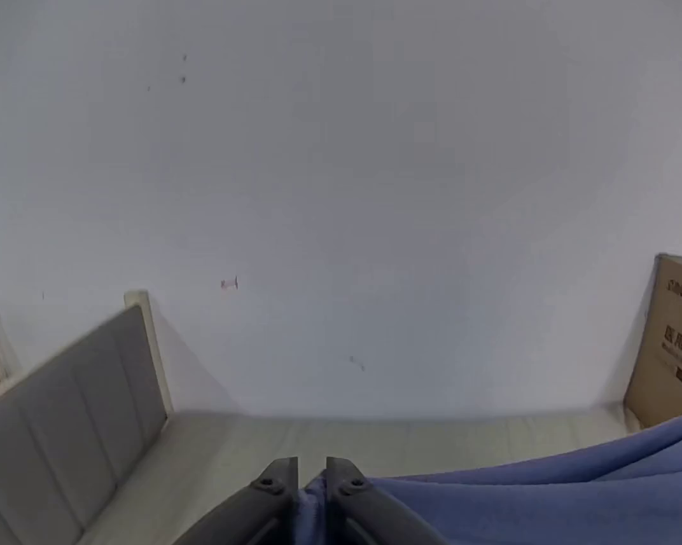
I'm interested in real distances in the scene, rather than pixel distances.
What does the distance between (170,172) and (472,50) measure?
812 mm

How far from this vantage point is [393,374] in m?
0.952

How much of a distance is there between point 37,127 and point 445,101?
1.202m

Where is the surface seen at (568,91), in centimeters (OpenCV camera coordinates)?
(58.1, -47.1, 74.1)

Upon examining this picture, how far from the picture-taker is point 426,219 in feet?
2.802

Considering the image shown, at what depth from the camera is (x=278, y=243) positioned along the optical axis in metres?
0.887

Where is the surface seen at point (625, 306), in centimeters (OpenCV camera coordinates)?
(85.2, 7.9, 86.7)

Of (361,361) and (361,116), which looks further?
(361,361)

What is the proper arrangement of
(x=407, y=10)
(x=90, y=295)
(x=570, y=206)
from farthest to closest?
(x=90, y=295), (x=570, y=206), (x=407, y=10)

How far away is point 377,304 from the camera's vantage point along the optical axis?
2.988ft

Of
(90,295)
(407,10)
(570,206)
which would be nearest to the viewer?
(407,10)

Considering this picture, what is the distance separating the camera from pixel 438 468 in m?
0.758

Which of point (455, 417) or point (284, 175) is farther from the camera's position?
point (455, 417)

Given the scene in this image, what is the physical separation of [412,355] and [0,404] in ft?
3.080

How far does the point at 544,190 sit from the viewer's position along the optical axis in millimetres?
813

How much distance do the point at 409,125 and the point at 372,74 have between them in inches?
5.89

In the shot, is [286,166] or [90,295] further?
[90,295]

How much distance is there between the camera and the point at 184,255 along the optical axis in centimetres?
90.5

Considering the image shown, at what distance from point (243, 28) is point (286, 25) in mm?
109

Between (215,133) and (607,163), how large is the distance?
3.325 feet

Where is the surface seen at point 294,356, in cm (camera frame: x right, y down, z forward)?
(-12.6, 22.8, 95.7)

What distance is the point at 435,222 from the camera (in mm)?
855

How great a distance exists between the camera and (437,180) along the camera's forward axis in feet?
2.727
